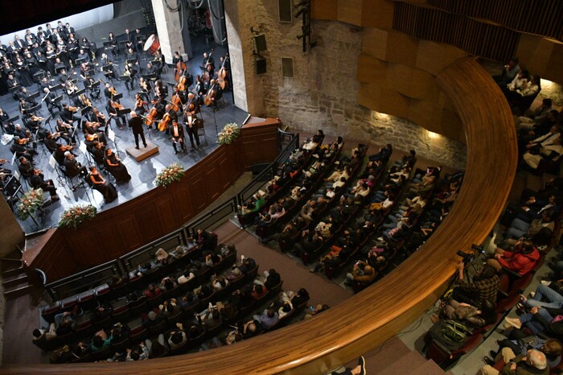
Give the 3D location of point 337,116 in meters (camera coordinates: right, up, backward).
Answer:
(1.88, 2.39, -15.30)

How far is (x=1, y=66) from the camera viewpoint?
18.5 meters

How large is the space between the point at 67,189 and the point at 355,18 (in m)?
9.58

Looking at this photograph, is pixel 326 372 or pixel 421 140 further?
pixel 421 140

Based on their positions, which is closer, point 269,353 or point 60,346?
point 269,353

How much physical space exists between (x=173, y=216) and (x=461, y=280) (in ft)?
30.5

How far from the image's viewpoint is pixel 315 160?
44.2ft

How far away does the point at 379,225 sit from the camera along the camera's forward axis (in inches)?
429

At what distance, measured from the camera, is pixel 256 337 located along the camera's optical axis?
550cm

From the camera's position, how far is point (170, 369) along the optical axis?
17.2 feet

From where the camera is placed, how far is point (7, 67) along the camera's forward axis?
61.0ft

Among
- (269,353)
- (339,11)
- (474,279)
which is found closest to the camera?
(269,353)

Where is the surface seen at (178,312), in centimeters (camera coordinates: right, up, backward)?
(-216, -262, -953)

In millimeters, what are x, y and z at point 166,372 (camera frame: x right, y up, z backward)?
(-1324, -2126, -5219)

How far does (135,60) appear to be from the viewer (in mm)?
18438

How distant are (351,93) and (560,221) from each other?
8097 millimetres

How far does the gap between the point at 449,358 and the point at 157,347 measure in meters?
5.33

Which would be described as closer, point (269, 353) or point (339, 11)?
point (269, 353)

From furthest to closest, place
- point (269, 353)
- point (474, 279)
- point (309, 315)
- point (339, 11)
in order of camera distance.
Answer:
point (339, 11)
point (309, 315)
point (474, 279)
point (269, 353)

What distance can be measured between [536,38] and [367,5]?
14.7ft

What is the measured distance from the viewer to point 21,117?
1684cm

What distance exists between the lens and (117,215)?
1234 centimetres

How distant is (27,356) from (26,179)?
5488mm
